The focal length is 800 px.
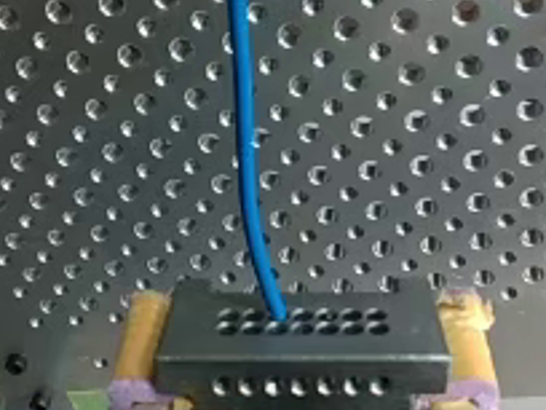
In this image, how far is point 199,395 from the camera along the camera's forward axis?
0.103 metres

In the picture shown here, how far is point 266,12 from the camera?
0.277 metres

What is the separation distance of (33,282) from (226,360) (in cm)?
28.6

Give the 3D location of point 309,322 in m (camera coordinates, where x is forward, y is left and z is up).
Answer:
(0.103, -0.005, -0.015)

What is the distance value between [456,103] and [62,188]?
16.1 centimetres

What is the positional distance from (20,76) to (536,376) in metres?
0.258

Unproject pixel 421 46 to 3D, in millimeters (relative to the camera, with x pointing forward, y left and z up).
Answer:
(278, -51, 55)

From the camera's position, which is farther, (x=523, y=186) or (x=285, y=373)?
(x=523, y=186)

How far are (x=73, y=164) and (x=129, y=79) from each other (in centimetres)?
4.9

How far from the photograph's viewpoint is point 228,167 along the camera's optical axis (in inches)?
12.43

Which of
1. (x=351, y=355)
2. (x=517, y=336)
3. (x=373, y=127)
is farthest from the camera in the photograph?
(x=517, y=336)

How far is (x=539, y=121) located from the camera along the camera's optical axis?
29.0cm

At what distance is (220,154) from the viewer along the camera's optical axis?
0.312 metres

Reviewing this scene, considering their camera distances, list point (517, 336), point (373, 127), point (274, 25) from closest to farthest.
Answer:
point (274, 25)
point (373, 127)
point (517, 336)

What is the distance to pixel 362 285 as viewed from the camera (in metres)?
0.346

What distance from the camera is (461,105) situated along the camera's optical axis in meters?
0.289

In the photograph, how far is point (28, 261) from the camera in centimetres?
36.0

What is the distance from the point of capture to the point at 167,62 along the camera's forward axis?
0.957ft

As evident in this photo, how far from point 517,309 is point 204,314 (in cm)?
26.7

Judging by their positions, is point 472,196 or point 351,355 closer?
point 351,355

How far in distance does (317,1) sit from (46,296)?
18.8 centimetres

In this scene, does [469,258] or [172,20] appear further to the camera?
[469,258]

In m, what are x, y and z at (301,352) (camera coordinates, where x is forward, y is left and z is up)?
(0.101, -0.004, -0.018)
